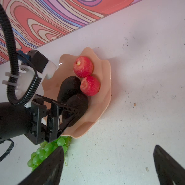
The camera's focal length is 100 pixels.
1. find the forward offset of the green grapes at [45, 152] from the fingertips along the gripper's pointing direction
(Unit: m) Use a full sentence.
Counting only the direction the gripper points, the green grapes at [45, 152] is ahead of the jaw tips by 0.104 m.
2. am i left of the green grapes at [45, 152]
no
